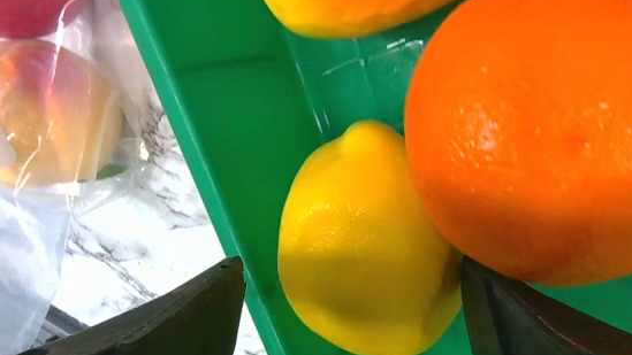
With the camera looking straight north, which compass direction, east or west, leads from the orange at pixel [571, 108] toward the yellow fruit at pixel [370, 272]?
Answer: West.
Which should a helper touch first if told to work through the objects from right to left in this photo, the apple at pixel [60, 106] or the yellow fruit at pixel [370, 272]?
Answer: The yellow fruit.
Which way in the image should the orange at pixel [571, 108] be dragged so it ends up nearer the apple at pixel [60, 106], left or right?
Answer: Left.
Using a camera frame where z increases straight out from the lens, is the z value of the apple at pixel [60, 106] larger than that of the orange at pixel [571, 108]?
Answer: Yes.
